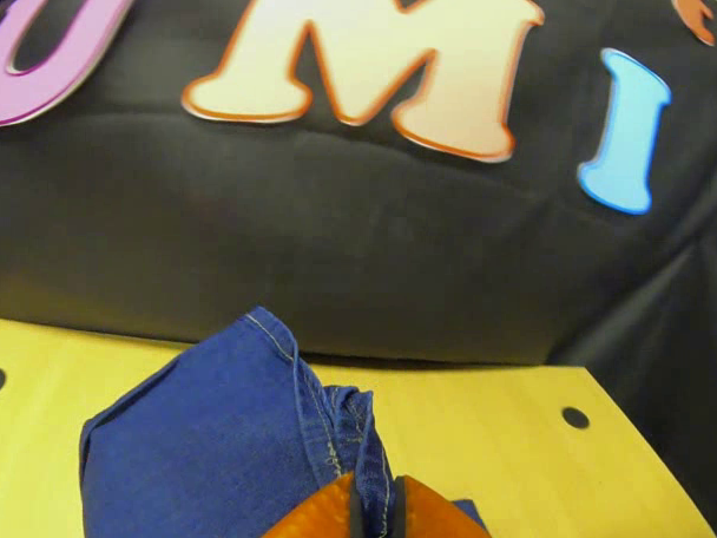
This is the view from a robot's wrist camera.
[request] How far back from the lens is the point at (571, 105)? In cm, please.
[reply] 36.4cm.
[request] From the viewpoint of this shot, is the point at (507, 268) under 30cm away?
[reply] No.
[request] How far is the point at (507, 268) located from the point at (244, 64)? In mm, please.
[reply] 398mm.
